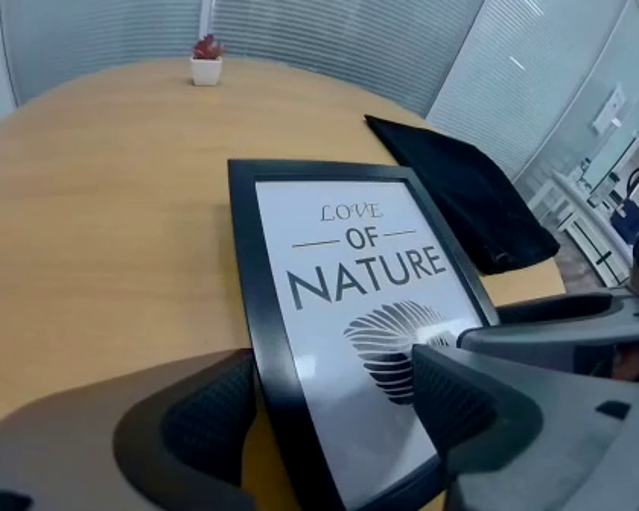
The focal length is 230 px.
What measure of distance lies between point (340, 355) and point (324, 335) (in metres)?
0.011

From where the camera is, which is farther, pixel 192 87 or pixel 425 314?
pixel 192 87

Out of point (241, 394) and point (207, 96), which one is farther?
point (207, 96)

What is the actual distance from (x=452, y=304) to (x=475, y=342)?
37 mm

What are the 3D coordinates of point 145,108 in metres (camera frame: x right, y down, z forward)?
(-0.239, -0.191, 0.237)

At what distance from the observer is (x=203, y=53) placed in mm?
283

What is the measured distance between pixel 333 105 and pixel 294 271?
42.6 centimetres

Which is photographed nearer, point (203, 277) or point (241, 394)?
point (241, 394)

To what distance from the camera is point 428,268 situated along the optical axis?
0.458 feet

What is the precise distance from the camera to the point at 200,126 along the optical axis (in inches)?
9.09

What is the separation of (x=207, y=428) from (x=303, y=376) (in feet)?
0.143

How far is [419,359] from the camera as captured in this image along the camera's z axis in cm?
8.2

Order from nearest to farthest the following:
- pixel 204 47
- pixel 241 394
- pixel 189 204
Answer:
pixel 241 394 < pixel 189 204 < pixel 204 47

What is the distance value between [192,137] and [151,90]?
21.1 cm

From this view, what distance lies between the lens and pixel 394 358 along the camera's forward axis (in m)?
0.104

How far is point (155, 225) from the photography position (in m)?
0.138

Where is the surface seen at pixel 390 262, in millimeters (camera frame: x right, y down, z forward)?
(42, 4, 134)

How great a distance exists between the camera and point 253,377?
10.2 centimetres

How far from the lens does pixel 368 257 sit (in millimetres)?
131

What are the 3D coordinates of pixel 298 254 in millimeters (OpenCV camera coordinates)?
(-11, 0, 119)

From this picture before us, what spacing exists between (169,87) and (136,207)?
1.036 ft

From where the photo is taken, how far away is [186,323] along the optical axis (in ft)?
0.356

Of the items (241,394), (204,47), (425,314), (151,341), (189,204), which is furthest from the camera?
(204,47)
